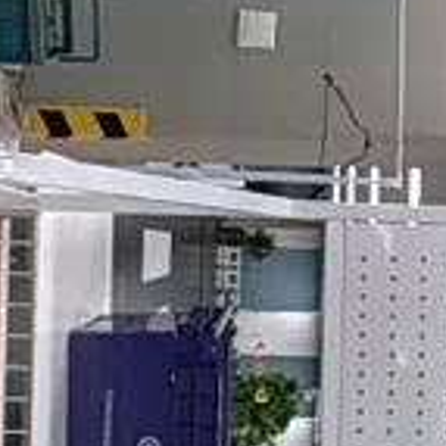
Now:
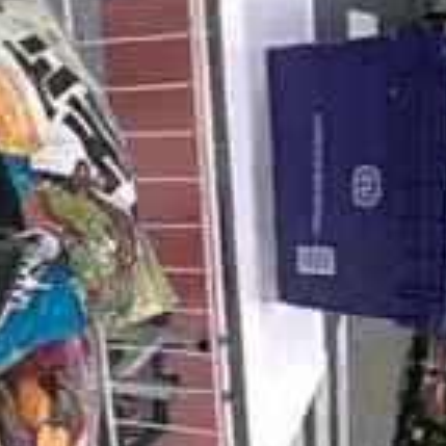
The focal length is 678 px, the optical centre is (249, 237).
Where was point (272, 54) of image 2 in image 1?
[73, 336]
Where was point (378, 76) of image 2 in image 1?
[160, 364]
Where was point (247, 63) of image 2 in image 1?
[51, 349]
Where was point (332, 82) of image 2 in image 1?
[122, 365]
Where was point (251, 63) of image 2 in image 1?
[54, 348]
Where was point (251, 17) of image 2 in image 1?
[57, 310]
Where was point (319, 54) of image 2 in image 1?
[112, 340]
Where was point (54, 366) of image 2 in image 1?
out of view
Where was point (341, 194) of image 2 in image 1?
out of view
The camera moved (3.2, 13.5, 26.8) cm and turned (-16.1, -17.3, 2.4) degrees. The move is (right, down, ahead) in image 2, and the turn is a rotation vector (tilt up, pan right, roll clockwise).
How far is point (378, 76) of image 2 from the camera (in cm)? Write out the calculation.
Match in image 1: (160, 364)
Lens distortion: small
Corrected for the turn = (160, 364) rotated by (16.1, 17.3, -2.4) degrees = (369, 170)
Disparity in y = 170 − 76 = 94 px
Pixels from centre = 170 − 237 = -67 px
Depth = (focal length × move down − pixels from centre × move ahead) / disparity = (678 × 13.5 − (-67) × 26.8) / 94 = (9153 − (-1795.6)) / 94 = 10948.6 / 94 = 116.5 cm
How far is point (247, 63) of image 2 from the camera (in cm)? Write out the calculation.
Match in image 1: (51, 349)
Lens distortion: small
Corrected for the turn = (51, 349) rotated by (16.1, 17.3, -2.4) degrees = (264, 159)
Disparity in y = 159 − 63 = 96 px
Pixels from centre = 159 − 237 = -78 px
Depth = (focal length × move down − pixels from centre × move ahead) / disparity = (678 × 13.5 − (-78) × 26.8) / 96 = (9153 − (-2090.4)) / 96 = 11243.4 / 96 = 117.1 cm
